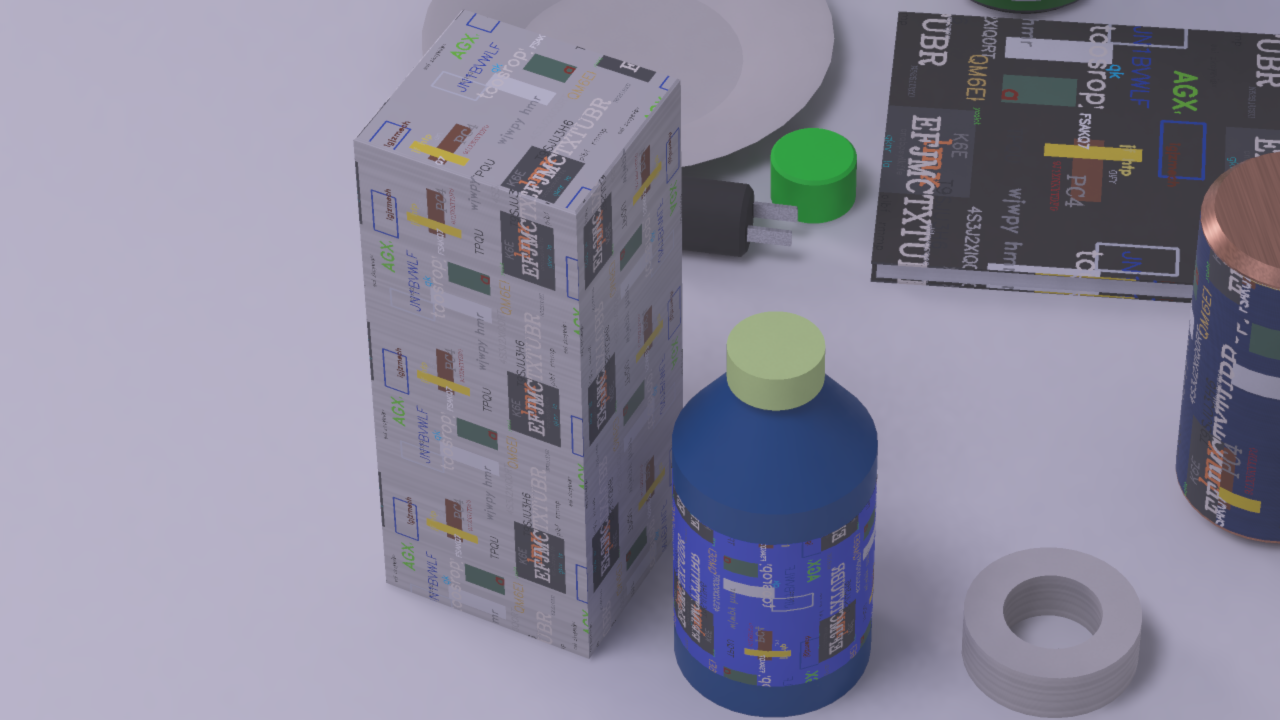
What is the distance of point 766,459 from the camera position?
1380mm

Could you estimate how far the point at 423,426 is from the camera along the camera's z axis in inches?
56.24

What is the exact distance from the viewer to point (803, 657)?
143.0 cm

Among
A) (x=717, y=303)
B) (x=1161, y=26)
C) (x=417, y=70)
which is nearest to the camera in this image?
(x=417, y=70)

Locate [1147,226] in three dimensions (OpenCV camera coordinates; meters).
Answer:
(0.179, -0.047, 1.598)

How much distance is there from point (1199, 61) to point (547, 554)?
1.196 ft

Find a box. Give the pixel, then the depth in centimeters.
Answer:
(524, 326), 137.4 centimeters

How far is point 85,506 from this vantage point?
1.52m

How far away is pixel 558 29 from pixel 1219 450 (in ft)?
1.11

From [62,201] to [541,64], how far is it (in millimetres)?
308

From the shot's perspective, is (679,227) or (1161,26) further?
(1161,26)

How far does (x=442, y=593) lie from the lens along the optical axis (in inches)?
58.27

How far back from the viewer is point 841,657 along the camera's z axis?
4.724 ft

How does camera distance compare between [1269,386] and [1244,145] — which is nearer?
[1269,386]

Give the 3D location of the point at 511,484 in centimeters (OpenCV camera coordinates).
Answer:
(-4.0, 3.9, 142.7)

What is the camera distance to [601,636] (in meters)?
1.47

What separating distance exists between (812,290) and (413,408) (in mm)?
215

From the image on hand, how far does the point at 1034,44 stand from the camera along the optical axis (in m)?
1.67
